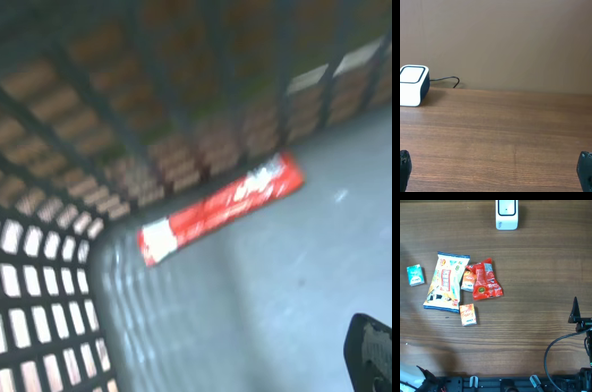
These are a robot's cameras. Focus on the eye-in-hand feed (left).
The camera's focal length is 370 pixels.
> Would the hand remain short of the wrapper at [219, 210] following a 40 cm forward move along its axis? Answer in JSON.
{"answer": false}
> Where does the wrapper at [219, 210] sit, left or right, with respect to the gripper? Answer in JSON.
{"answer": "right"}
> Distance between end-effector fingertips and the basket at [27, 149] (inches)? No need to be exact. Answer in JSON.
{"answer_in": 6}
